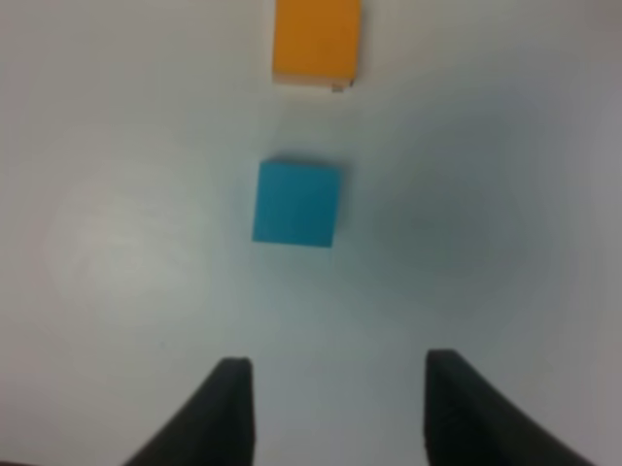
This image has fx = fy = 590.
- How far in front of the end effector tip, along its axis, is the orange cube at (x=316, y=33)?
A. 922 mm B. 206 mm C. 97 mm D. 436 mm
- B
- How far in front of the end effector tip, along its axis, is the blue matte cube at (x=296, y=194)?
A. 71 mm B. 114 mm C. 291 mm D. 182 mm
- D
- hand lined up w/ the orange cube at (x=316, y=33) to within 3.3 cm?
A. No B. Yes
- A
